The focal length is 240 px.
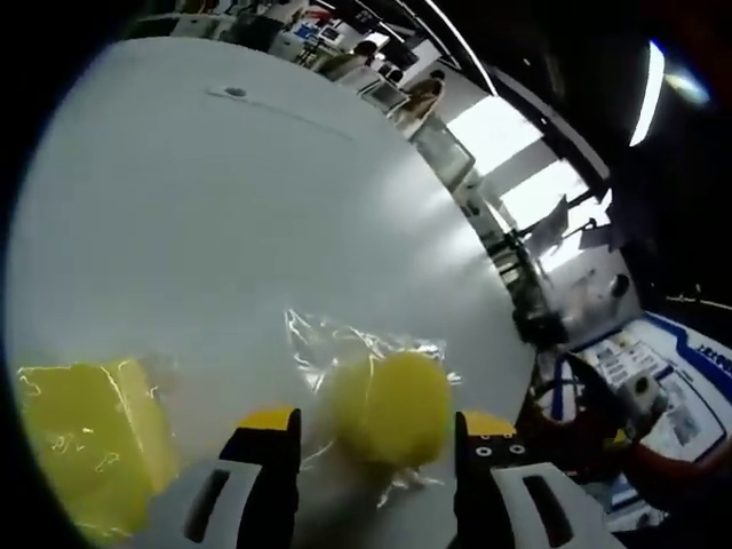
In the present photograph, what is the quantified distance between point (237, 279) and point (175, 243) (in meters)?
0.05

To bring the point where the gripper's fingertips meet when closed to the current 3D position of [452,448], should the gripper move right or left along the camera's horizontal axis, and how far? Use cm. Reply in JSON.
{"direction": "right", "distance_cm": 7.3}

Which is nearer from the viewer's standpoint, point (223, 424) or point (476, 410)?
point (223, 424)

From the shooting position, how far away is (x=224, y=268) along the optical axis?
0.12 m

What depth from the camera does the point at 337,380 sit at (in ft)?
0.48

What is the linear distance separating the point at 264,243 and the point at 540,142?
3.64 meters

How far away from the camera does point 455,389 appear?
9.04 inches

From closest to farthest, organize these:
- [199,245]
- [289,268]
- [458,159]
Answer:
[199,245] → [289,268] → [458,159]

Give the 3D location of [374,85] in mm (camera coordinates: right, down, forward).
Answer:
(-29, -1927, 1625)

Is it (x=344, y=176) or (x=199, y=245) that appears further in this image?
(x=344, y=176)

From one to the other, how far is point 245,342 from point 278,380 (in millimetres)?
28

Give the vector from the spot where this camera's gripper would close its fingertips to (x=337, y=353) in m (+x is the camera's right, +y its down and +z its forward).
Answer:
(-0.024, -0.010, 0.033)

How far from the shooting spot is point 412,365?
13.1 centimetres

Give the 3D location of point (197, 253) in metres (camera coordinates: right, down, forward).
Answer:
(-0.108, -0.024, 0.114)

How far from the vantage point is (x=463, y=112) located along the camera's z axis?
2797 mm

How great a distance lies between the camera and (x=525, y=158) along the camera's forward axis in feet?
7.91

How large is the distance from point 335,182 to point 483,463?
0.27 m

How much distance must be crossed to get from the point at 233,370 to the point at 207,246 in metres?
0.08

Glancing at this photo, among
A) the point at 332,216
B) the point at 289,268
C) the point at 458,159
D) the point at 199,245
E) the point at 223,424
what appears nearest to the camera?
the point at 223,424

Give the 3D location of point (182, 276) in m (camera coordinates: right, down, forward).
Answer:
(-0.110, -0.010, 0.103)

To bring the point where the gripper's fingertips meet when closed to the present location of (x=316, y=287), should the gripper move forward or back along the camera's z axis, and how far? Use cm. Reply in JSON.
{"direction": "forward", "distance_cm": 4.5}

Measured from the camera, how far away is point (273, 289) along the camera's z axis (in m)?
0.14

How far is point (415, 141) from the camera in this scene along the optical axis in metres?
1.00

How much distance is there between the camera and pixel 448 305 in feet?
0.96

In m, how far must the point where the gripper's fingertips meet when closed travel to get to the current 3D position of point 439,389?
0.04

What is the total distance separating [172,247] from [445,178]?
1.26 metres
